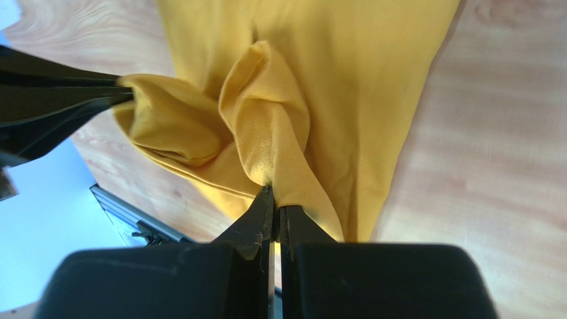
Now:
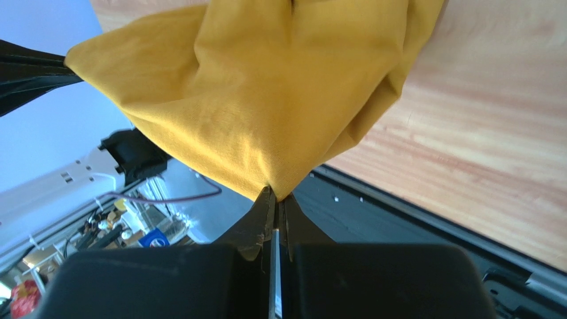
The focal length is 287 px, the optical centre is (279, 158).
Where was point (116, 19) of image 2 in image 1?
[95, 154]
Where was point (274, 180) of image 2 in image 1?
moved
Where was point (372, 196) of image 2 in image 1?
out of view
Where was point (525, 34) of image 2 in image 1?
hidden
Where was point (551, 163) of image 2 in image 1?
out of view
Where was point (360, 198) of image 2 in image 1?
out of view
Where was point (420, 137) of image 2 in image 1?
hidden
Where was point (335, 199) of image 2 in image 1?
out of view
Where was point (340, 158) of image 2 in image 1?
hidden
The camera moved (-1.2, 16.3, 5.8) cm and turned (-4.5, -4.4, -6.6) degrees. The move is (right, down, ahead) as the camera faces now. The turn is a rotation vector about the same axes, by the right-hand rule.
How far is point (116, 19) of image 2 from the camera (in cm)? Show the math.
In image 1: (95, 154)
Lens distortion: small
With the camera's turn undone = (95, 154) rotated by (4.5, 4.4, 6.6) degrees = (126, 113)
Parallax in y = 113 − 19 = 94 px
Pixels from centre = 113 − 158 = -45 px
Depth = (focal length × move down − pixels from centre × move ahead) ÷ parallax = (287 × 16.3 − (-45) × 5.8) ÷ 94 = (4678.1 − (-261)) ÷ 94 = 4939.1 ÷ 94 = 52.5 cm
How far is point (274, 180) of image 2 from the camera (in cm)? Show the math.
In image 1: it moved, so can't triangulate
Estimated depth ≈ 12.9 cm
